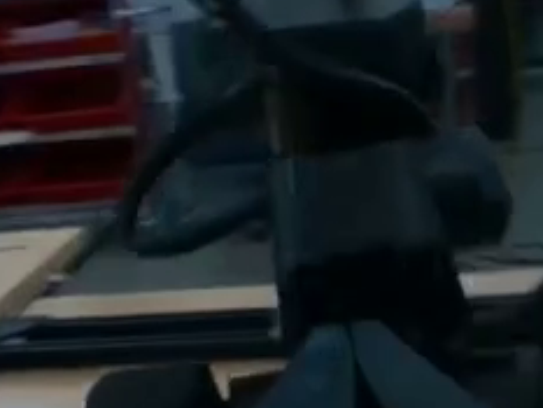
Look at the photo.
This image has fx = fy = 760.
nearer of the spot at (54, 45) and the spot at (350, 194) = The spot at (350, 194)
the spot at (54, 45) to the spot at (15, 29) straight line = 10 inches
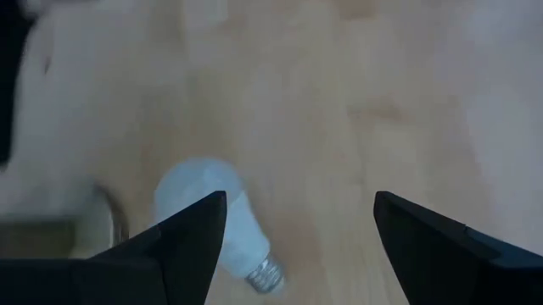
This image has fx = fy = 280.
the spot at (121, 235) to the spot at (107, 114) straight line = 4 inches
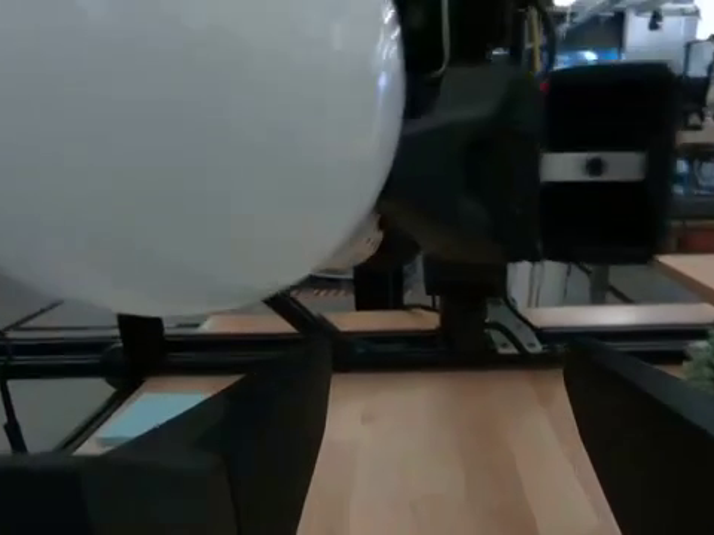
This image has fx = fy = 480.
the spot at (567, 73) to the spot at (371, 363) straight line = 17 inches
